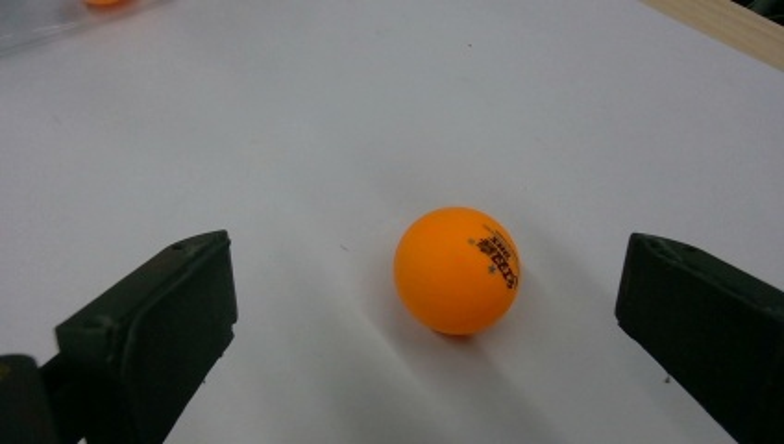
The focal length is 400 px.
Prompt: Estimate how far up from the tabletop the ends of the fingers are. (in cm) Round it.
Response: 4

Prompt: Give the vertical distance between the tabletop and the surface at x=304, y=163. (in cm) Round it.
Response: 0

